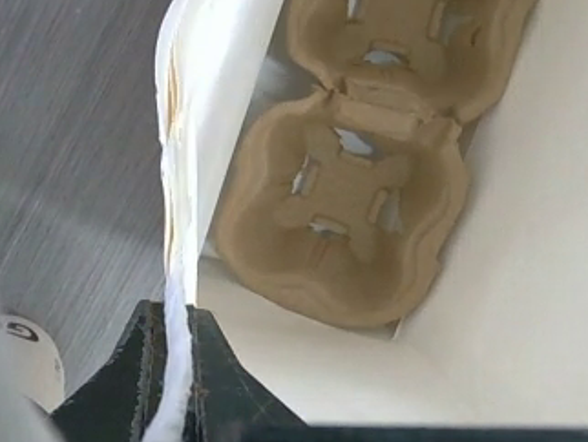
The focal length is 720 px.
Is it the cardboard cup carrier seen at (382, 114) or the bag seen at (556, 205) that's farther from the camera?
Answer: The cardboard cup carrier is deeper.
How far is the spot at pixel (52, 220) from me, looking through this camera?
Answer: Roughly 35.9 cm from the viewpoint.
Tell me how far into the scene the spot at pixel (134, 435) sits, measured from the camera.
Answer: Estimated at 7.7 cm.
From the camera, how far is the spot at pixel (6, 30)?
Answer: Its depth is about 33.1 cm.
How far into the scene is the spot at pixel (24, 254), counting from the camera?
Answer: I'd say 36.0 cm.
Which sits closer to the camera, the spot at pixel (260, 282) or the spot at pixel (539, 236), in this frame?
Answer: That would be the spot at pixel (539, 236).
